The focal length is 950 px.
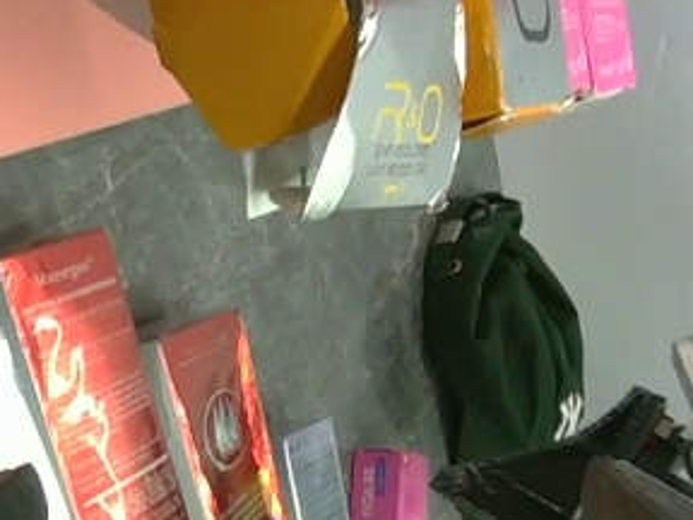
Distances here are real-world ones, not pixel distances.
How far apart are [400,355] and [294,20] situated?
0.494m

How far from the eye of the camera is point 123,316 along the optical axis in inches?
14.29

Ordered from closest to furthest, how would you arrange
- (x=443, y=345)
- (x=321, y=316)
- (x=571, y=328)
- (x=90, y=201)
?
(x=90, y=201) < (x=321, y=316) < (x=443, y=345) < (x=571, y=328)

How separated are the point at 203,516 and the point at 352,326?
0.725 feet

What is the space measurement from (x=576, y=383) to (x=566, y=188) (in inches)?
7.49

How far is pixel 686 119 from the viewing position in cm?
78.0

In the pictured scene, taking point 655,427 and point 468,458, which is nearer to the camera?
point 655,427

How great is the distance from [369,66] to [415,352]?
20.02 inches

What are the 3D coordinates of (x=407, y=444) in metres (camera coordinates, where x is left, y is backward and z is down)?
(-0.041, -0.627, 0.124)

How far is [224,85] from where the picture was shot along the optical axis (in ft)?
0.519

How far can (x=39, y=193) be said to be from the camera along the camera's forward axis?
1.267ft

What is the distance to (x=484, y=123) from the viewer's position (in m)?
0.192

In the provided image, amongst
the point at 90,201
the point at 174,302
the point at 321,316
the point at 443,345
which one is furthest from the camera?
the point at 443,345

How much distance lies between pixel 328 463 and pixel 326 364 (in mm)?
89

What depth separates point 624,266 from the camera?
82.2cm

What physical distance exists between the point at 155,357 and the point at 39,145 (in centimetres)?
9.2

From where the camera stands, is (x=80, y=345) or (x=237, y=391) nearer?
(x=80, y=345)

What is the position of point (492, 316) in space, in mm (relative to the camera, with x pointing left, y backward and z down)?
(-100, -656, 40)

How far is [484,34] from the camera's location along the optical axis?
0.190 m

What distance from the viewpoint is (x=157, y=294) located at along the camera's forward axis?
43.8 centimetres

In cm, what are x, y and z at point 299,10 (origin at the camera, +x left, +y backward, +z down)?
(0.7, -14.9, -3.8)

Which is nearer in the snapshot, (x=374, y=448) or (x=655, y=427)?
(x=655, y=427)

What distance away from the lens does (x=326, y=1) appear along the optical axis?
14.7 cm
